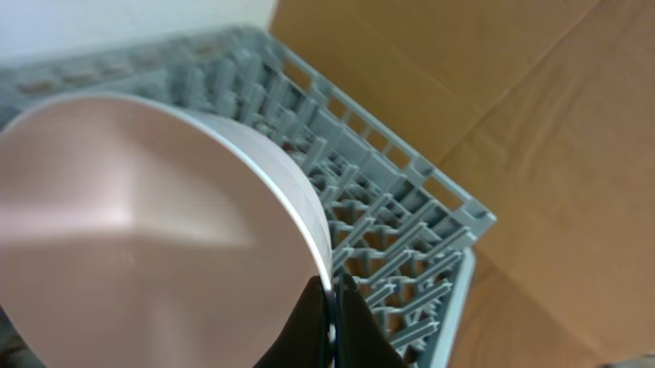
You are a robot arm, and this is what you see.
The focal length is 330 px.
Prompt: How far does point <320, 150> lie from the point of view of this shot? No need to be exact. Tell me briefly.
Response: The camera is separated from point <320, 150> by 501 millimeters.

Prompt: In this image, is point <202, 312> over 60 millimeters away from the camera?
Response: Yes.

Prompt: Depth reading at point <565, 186>? No need to be exact. Answer in a sentence.
Response: In this image, the depth of point <565, 186> is roughly 462 millimeters.

Prompt: Along the viewing direction, how far away is point <455, 226>? No need to be exact. Tell me briefly.
Response: The distance between the lens and point <455, 226> is 488 millimeters.

Prompt: Compare point <425, 79> with point <278, 30>: which one is closer to the camera? Answer in a sentence.
Response: Between point <425, 79> and point <278, 30>, the one more in the foreground is point <425, 79>.

Prompt: What's the straight distance from point <565, 186> over to point <425, 79>? No need to be exact. Tell me briefly.
Response: Straight-line distance, point <565, 186> to point <425, 79>: 250 millimeters.

Prompt: Depth estimate for point <410, 129>, please. No need to be exact. Answer in a sentence.
Response: From where the picture was taken, point <410, 129> is about 547 millimeters away.

Prompt: need distance point <410, 129> to point <202, 312>
No need to be exact. Tell me briefly.
Response: The distance separating point <410, 129> and point <202, 312> is roughly 472 millimeters.

